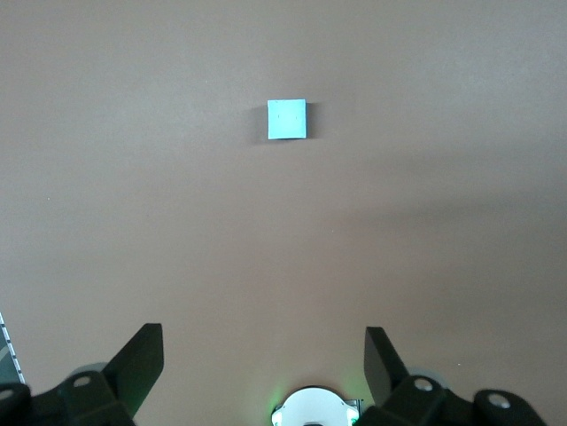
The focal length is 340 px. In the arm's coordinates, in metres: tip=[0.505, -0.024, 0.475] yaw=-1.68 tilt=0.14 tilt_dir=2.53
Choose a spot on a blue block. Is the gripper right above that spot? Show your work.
Blue block: pixel (286, 113)
Spot straight below the gripper: (297, 197)
Offset right in the picture ≈ -0.013 m
Offset up in the picture ≈ 0.142 m
Picture right, in the arm's axes = (cos(yaw), sin(yaw)) = (cos(-1.68), sin(-1.68)) = (-0.109, -0.994)
Picture up, in the arm's axes = (-sin(yaw), cos(yaw)) = (0.994, -0.109)
Move = offset right * picture right + offset up * picture up = -0.013 * (-0.109, -0.994) + 0.142 * (0.994, -0.109) = (0.143, -0.003) m
Goal = tip + move = (0.505, -0.024) + (0.143, -0.003) = (0.648, -0.027) m
Distance to move = sqrt(0.143^2 + (-0.003)^2) = 0.143 m
Lined up (within 0.02 m)? 0.143 >= 0.02, so no
